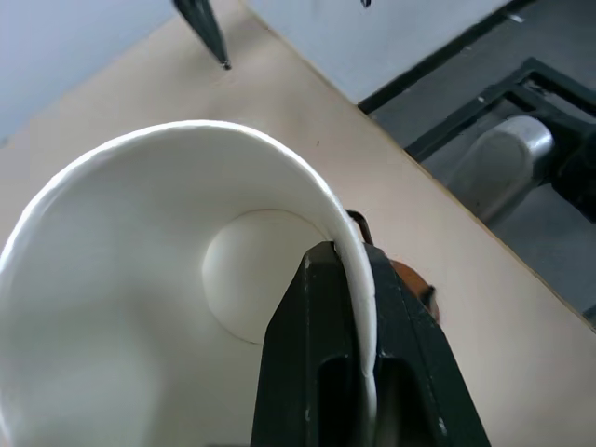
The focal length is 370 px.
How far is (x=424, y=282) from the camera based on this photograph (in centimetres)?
31.7

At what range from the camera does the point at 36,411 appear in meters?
0.069

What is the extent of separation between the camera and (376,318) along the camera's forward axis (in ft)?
0.201

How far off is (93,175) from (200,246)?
0.191 ft

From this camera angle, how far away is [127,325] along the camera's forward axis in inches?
3.82

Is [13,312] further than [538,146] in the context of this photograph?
No

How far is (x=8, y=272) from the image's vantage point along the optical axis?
0.064m

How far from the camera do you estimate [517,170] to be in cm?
43.1

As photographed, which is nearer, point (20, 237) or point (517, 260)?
point (20, 237)

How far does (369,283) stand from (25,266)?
0.062 metres

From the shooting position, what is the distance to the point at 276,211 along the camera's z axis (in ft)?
0.388

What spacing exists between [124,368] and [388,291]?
0.227 feet

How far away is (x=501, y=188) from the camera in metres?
0.456

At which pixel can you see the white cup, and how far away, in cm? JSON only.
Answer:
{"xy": [140, 308], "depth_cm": 10.2}

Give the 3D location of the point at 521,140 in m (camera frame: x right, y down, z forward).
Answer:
(0.255, -0.097, 0.415)

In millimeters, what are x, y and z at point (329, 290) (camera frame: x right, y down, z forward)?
(6, 12, 67)

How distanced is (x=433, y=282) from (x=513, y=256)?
6.9 cm
